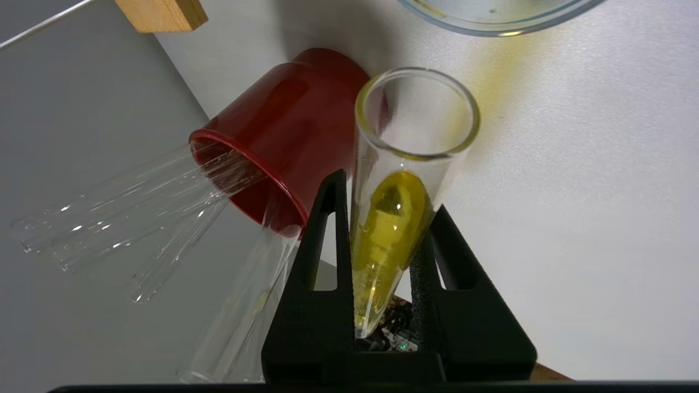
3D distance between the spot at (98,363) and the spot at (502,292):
0.404 m.
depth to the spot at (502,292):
0.303 m.
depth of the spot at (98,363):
0.358 m.
